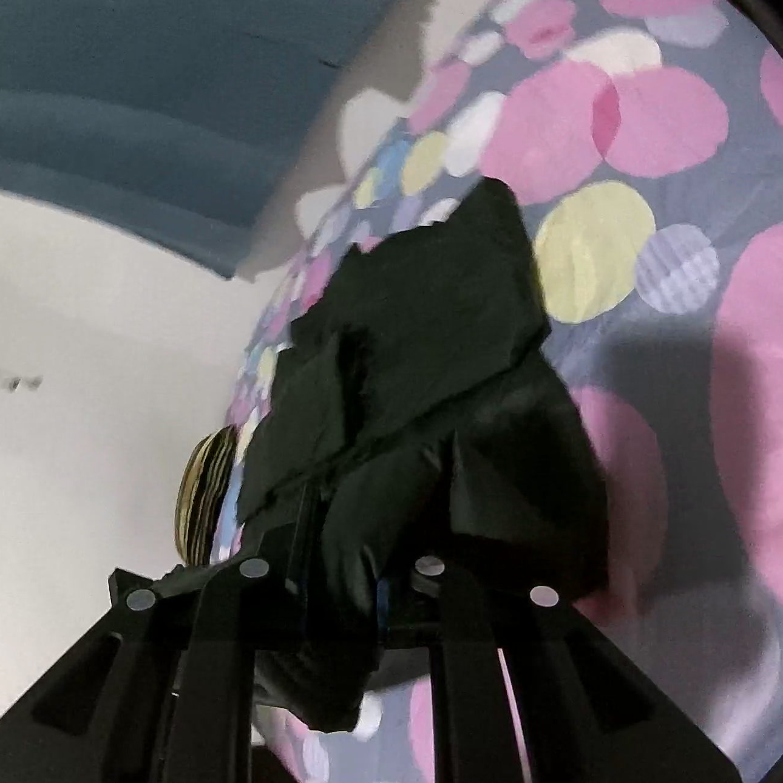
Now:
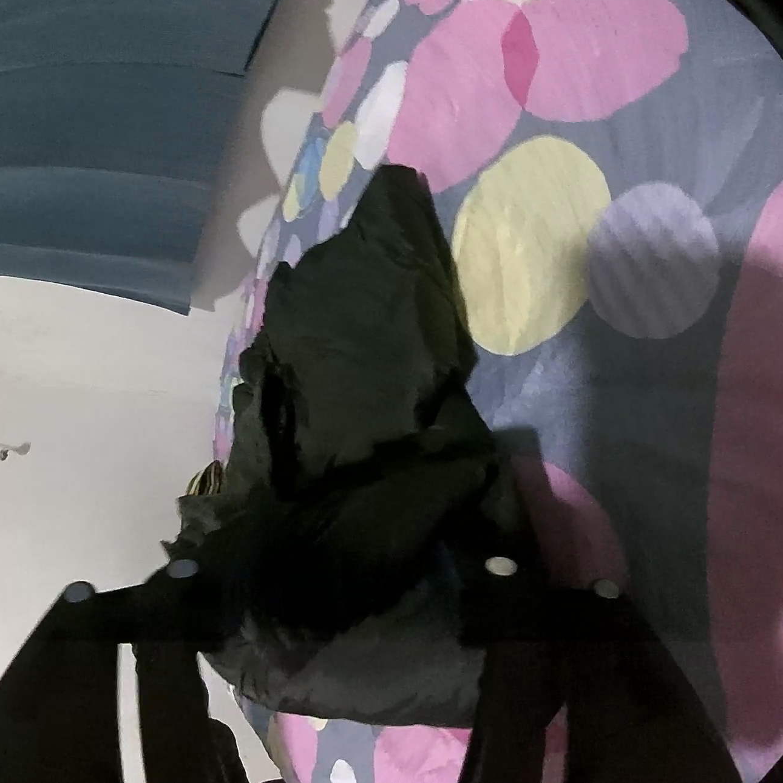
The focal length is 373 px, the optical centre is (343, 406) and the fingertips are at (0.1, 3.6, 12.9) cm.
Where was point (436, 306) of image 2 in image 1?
[525, 283]
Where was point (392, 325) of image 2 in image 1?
[489, 292]
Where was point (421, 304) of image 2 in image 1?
[515, 280]
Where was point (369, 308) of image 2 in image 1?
[466, 283]
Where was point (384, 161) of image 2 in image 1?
[477, 173]
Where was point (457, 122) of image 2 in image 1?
[547, 155]
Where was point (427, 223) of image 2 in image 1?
[519, 226]
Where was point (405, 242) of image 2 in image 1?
[505, 236]
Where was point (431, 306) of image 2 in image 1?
[522, 283]
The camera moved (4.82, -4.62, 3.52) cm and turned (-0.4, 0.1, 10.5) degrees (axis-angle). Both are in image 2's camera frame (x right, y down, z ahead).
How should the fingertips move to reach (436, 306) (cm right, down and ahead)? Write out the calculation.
Same point in image 1: (525, 283)
Lens distortion: too large to triangulate
Depth by eye ≈ 14.8 cm
Right of the camera ≈ 3.9 cm
Down from the camera ≈ -4.2 cm
From the fingertips = (right, down, depth) − fingertips = (3.9, -4.2, 14.8) − (0.1, 3.6, 12.9) = (3.8, -7.8, 1.9) cm
Between the fingers? no
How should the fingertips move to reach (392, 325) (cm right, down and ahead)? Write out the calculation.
Same point in image 1: (489, 292)
Lens distortion: too large to triangulate
Depth by eye ≈ 16.4 cm
Right of the camera = (x − centre x) × depth ÷ focal length = (392 − 343) × 16.4 ÷ 373 = 2.2 cm
Down from the camera = (y − centre y) × depth ÷ focal length = (325 − 406) × 16.4 ÷ 373 = -3.6 cm
From the fingertips = (right, down, depth) − fingertips = (2.2, -3.6, 16.4) − (0.1, 3.6, 12.9) = (2.1, -7.2, 3.5) cm
Between the fingers? no
